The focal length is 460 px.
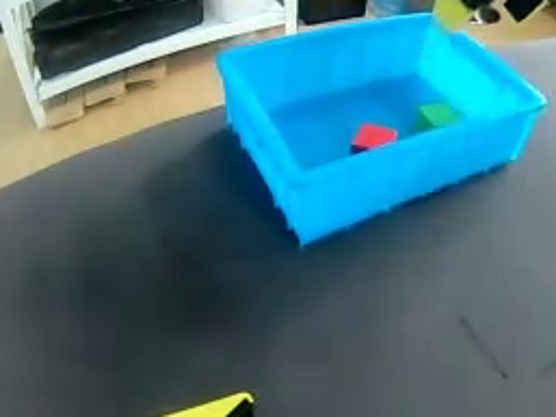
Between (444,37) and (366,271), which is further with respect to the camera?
(444,37)

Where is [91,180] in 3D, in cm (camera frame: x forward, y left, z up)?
(38.7, 17.0, 2.6)

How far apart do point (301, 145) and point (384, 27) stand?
5.58 inches

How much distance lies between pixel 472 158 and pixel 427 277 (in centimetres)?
11.1

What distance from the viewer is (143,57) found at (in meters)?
1.668

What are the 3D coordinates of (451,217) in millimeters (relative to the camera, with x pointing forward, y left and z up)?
(330, -131, -6)

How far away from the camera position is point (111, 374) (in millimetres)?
270

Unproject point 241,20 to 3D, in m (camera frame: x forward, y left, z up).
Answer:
(1.758, 0.188, 0.757)

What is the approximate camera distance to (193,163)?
1.275 ft

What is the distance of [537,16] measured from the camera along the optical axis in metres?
2.172

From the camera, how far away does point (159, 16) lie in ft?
5.352

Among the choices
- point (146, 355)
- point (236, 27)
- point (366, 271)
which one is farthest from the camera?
point (236, 27)

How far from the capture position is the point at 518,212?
0.328m

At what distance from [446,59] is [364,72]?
0.082 meters

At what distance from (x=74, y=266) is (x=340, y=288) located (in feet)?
0.670

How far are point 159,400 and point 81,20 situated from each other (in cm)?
166.8

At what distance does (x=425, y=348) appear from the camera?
0.261 metres

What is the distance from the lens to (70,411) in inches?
10.00

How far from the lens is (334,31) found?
38.7cm

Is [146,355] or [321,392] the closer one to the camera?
[321,392]

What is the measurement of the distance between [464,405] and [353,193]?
0.506 feet

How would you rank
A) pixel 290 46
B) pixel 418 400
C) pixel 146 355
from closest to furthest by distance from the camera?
pixel 418 400 < pixel 146 355 < pixel 290 46

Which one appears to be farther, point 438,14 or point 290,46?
point 290,46
